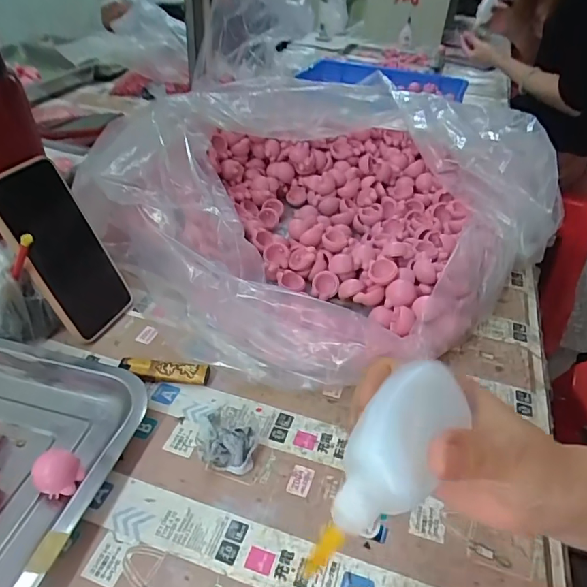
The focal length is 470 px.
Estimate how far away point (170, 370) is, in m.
0.414
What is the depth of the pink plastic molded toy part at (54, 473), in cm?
33.0
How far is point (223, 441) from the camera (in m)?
0.344
